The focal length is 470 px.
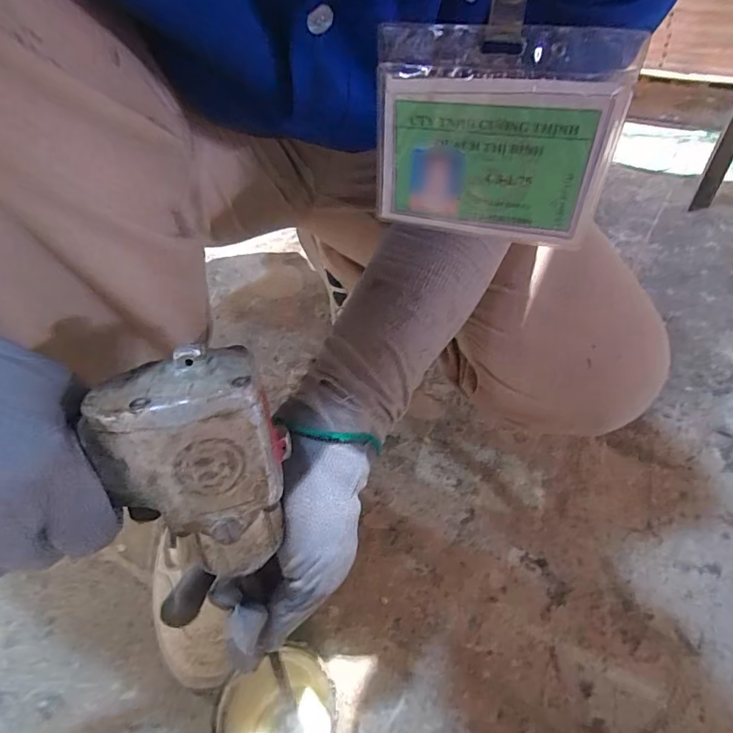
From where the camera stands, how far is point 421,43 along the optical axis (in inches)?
7.40

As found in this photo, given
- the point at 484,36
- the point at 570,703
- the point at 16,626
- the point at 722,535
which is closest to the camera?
the point at 484,36

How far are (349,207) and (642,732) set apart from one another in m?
0.464

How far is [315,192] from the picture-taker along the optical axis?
0.417m

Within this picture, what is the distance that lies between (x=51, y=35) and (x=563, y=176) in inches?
7.88

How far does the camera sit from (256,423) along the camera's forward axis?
0.191 m

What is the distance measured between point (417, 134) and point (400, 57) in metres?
0.030

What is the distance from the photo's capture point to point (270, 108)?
0.228m

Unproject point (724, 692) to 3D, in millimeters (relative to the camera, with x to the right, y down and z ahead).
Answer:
(269, 245, 353)

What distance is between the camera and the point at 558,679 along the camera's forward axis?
0.361 metres

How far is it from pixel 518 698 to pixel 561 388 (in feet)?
0.770

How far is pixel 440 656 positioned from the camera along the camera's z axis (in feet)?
1.222

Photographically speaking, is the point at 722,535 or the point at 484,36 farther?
the point at 722,535

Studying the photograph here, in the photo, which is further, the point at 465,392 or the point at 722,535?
the point at 722,535

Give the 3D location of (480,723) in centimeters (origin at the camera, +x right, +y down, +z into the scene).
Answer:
(8.3, 26.0, 34.3)

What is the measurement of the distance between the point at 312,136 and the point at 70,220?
0.418 ft

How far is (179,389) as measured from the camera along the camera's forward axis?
181 millimetres

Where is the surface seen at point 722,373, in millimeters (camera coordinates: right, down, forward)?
(443, 8, 586)

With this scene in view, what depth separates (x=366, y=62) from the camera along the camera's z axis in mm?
218

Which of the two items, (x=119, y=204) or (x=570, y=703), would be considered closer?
(x=119, y=204)

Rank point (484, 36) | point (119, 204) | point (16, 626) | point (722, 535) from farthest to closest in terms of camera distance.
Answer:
point (722, 535) → point (16, 626) → point (119, 204) → point (484, 36)

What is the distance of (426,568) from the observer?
421 mm

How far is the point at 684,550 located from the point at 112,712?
0.494 metres
